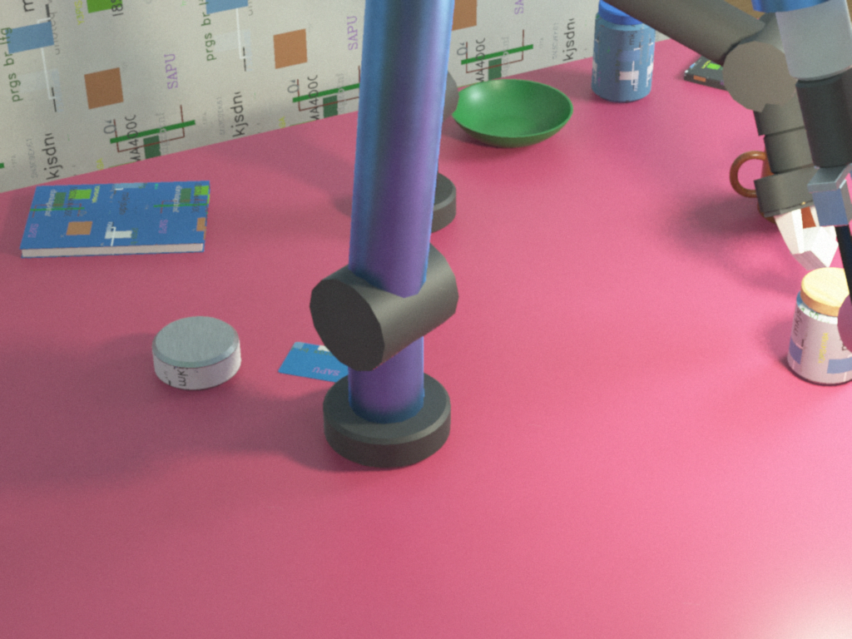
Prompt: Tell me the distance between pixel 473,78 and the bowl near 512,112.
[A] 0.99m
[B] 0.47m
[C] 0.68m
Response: [B]

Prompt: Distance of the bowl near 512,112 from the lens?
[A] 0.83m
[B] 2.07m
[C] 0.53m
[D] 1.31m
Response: [B]

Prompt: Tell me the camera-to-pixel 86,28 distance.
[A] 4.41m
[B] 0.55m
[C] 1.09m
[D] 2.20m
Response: [D]

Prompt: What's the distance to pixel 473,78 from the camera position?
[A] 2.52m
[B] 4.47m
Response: [A]

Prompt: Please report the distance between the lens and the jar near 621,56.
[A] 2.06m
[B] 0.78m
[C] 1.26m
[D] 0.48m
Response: [A]

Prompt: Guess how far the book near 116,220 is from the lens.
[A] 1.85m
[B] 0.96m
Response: [A]

